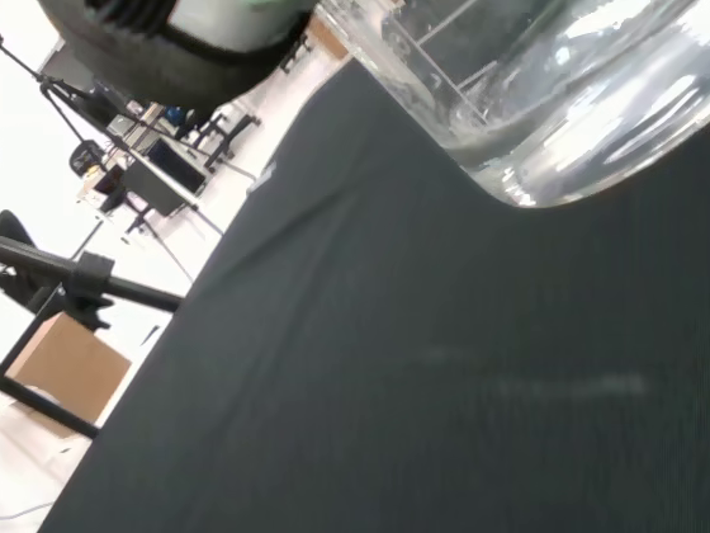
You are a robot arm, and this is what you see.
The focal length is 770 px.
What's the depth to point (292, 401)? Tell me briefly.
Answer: Depth: 371 millimetres.
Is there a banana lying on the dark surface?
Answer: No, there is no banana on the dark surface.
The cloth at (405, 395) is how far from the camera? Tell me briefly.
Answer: 297 millimetres.
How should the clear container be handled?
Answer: Grip it gently and keep it upright.
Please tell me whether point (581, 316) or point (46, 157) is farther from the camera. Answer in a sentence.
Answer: Point (46, 157) is deeper.
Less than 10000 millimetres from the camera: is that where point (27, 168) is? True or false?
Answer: True
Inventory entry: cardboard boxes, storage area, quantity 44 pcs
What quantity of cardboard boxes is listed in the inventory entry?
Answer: 44 pcs
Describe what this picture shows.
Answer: A tilted view shows a clear, shiny container above a dark cloth-like surface, with a dark gripper part at the top and a bright room with desks, chairs and a cardboard box behind.
